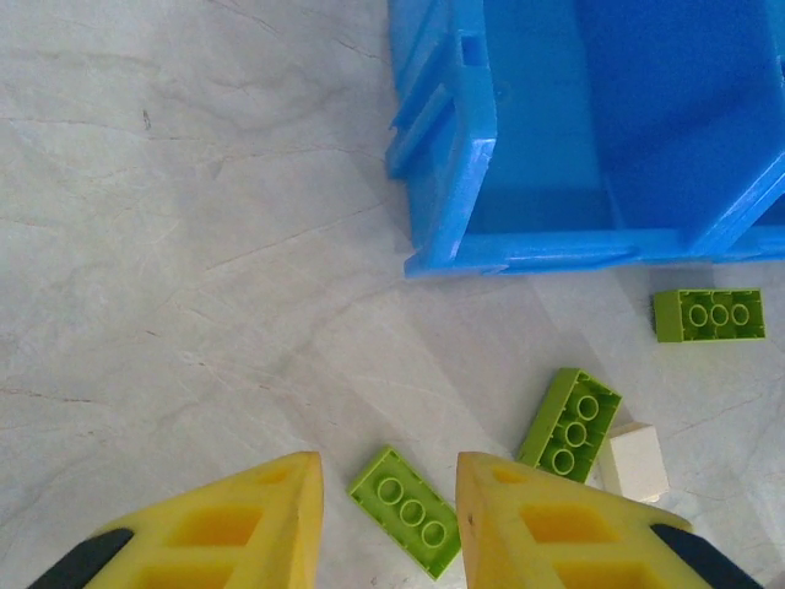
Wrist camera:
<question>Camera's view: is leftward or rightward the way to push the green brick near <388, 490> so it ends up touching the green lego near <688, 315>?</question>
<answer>rightward</answer>
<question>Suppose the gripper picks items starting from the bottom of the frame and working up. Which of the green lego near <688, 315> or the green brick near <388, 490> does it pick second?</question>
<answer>the green lego</answer>
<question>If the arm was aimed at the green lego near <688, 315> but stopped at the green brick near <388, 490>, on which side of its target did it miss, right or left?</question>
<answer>left</answer>
